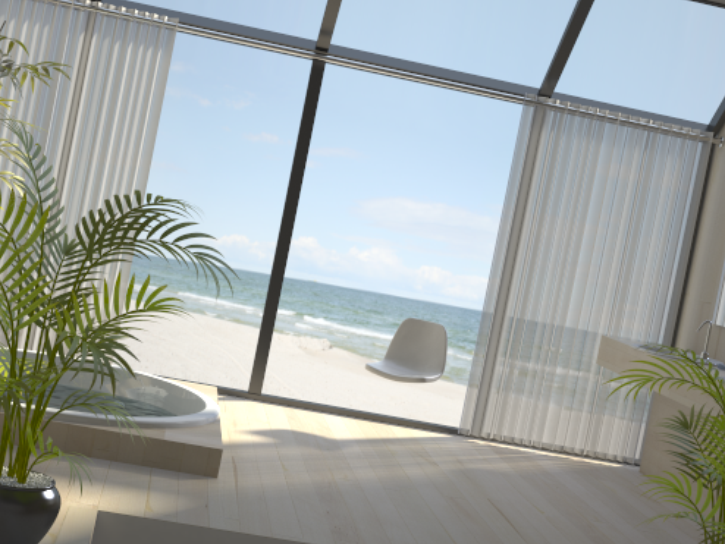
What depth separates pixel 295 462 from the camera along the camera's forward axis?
20.2ft

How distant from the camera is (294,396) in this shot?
18127 millimetres

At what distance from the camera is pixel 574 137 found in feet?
25.3

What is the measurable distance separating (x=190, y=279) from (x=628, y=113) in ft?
35.3

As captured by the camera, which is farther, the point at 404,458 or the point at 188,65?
the point at 188,65

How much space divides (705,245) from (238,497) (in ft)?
12.4

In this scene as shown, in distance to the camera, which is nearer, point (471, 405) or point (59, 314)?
point (59, 314)

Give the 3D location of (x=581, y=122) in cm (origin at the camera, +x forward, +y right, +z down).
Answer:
(775, 131, -90)

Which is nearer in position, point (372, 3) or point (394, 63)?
point (394, 63)

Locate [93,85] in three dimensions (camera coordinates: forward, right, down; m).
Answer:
(7.35, -1.53, -1.06)

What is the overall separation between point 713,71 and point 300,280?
249 inches

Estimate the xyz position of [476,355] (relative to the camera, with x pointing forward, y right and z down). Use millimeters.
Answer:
(7786, 681, 499)

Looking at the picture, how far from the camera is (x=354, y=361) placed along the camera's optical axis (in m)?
18.1

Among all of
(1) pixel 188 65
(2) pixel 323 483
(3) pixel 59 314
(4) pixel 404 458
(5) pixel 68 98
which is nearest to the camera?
(3) pixel 59 314

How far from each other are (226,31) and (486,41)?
10.8 m

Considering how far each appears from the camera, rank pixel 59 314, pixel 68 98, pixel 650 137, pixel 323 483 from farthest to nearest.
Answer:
pixel 650 137
pixel 68 98
pixel 323 483
pixel 59 314

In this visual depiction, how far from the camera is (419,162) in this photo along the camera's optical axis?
17980 mm

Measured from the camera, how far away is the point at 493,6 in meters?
17.9

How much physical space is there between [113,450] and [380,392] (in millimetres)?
12775

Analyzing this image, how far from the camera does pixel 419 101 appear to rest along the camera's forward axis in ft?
58.9

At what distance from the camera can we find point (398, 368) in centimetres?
743

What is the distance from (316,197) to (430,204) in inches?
62.6

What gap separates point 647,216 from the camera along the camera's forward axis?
25.8ft
